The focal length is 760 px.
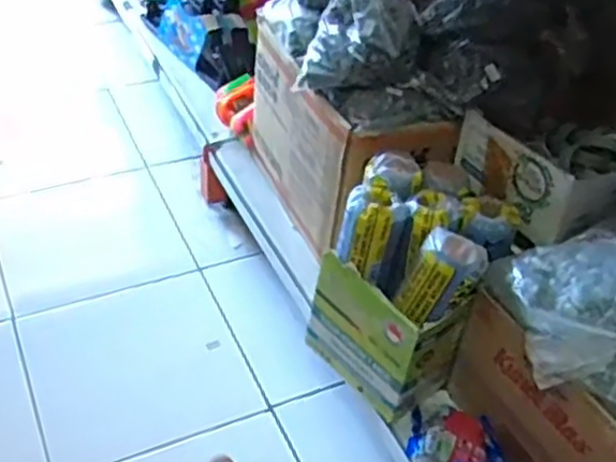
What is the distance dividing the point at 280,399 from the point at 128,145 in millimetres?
652

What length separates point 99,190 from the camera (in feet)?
4.53

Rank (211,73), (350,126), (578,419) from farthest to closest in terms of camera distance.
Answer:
(211,73) > (350,126) > (578,419)

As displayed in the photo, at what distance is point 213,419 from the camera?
3.467 ft

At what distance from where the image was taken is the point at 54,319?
1.16 meters

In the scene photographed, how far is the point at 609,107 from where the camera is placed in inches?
40.04

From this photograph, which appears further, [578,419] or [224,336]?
[224,336]

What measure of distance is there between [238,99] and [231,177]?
16.0cm

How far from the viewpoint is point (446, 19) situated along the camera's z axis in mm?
940

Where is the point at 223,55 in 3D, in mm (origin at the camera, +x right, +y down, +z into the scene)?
(-156, -325, 1407)

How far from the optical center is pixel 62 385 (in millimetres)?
1068

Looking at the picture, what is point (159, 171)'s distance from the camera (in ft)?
4.68

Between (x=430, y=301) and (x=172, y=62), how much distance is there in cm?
85.0

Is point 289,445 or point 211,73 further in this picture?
point 211,73

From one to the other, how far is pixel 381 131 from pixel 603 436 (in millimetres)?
427

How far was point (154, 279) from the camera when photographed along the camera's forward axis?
1.24 m

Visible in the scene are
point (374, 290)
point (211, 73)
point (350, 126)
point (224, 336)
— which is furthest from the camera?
point (211, 73)

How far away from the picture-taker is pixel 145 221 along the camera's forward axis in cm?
133.1

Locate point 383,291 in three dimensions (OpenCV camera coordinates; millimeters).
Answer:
(85, 68, 859)

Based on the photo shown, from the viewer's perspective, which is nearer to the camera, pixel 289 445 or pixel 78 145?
pixel 289 445

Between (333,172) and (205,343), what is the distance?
1.133 feet

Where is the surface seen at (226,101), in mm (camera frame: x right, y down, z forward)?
(-139, -222, 1303)

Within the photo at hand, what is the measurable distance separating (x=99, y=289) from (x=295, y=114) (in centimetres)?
44.0
